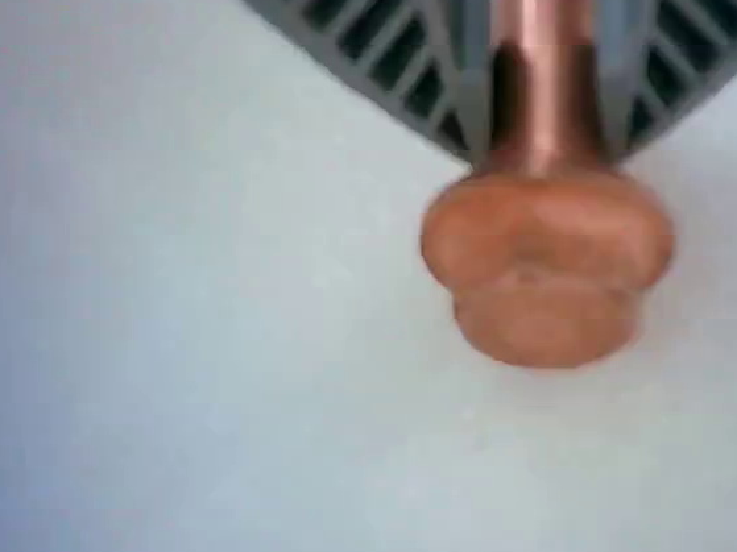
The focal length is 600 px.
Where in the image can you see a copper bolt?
(545, 264)

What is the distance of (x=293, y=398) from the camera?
133mm

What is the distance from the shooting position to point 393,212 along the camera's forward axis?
0.117 metres

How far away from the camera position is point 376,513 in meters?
0.150

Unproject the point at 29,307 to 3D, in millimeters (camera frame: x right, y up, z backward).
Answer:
(-66, -6, -117)

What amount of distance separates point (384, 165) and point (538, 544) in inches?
4.43

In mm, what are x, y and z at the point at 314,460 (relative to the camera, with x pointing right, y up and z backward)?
(-13, -43, -141)

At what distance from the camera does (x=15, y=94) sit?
0.101 metres

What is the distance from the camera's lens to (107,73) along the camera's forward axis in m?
0.101

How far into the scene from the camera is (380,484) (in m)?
0.146

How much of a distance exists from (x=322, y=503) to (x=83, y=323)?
7.0cm

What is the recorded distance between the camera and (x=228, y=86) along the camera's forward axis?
10.4cm

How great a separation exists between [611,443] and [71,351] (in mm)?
125

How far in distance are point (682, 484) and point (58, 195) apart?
16.1cm

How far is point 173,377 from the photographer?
0.418 feet
